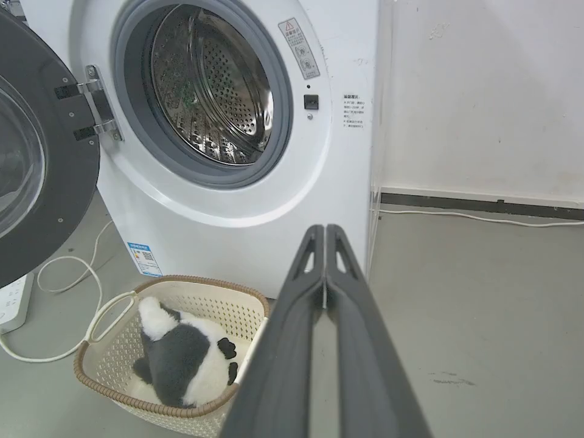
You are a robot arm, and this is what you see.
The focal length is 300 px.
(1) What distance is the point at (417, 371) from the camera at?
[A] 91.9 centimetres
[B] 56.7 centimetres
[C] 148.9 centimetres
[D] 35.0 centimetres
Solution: B
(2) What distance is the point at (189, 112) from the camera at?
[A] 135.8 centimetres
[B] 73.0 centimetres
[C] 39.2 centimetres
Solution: B
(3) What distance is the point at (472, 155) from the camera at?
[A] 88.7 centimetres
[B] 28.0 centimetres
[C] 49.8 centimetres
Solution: A
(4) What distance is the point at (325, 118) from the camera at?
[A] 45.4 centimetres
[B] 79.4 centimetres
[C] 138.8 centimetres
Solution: A
